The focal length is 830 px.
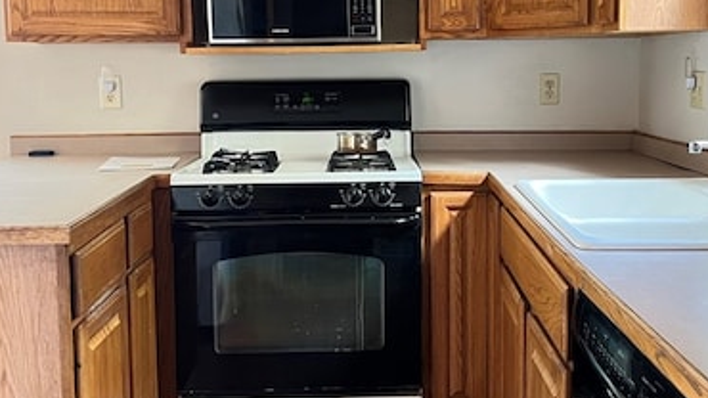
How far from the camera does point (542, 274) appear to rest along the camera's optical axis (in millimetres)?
1675

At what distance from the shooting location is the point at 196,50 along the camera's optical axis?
2588mm

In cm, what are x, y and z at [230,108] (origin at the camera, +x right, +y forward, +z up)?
(-42, 281, 31)

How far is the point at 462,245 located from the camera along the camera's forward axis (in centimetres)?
246

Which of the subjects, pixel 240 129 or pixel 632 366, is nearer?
pixel 632 366

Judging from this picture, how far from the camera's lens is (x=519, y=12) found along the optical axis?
2.52 metres

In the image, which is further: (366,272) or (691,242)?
(366,272)

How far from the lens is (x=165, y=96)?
9.58 ft

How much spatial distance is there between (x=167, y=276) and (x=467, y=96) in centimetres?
121

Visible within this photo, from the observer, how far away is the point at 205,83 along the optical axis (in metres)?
2.85

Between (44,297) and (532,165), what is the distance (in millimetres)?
1466

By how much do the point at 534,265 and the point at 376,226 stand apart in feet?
2.26

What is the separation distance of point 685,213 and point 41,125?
2152 mm

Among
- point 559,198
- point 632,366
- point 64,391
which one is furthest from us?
point 559,198

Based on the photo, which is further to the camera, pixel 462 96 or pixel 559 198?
pixel 462 96

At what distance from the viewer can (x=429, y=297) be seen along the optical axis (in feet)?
8.23

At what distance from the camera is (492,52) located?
289 cm

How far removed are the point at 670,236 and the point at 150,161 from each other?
1671 mm

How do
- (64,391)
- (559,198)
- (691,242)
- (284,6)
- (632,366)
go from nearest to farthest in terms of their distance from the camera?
(632,366)
(691,242)
(64,391)
(559,198)
(284,6)

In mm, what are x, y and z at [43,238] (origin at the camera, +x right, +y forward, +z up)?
(-625, 1699, -77)

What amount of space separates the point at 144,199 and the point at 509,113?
52.2 inches

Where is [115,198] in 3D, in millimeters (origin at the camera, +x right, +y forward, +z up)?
(-578, 2040, 4)

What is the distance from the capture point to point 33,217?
5.82 feet
